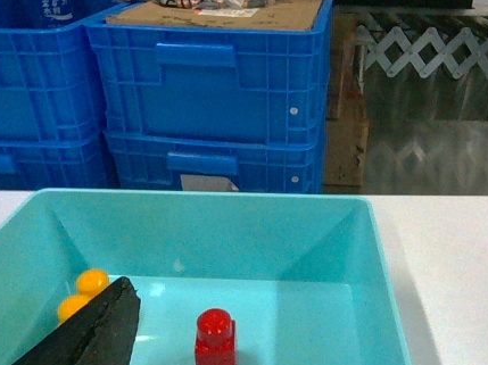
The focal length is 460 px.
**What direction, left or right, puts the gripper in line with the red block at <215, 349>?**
left

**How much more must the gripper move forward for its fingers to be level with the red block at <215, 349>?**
6.1 inches

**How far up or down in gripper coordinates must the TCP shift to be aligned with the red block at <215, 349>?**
down 8.6 inches

